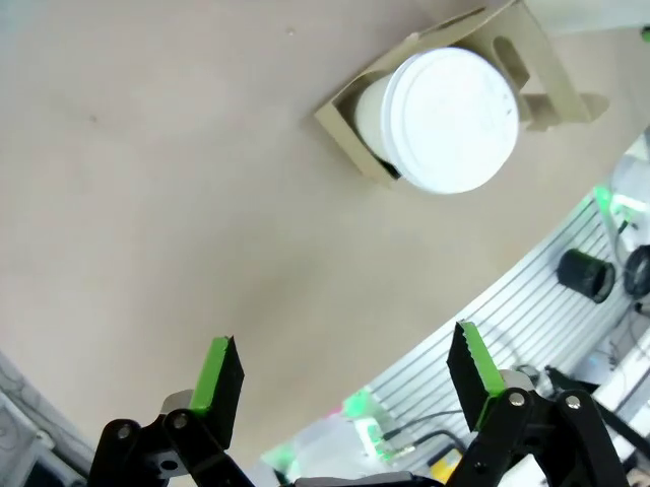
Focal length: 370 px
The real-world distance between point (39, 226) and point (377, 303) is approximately 39.3 centimeters.
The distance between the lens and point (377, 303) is 41.1 centimeters.
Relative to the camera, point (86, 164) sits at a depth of 31.5 centimeters.
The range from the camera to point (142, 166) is 32.8 centimeters.
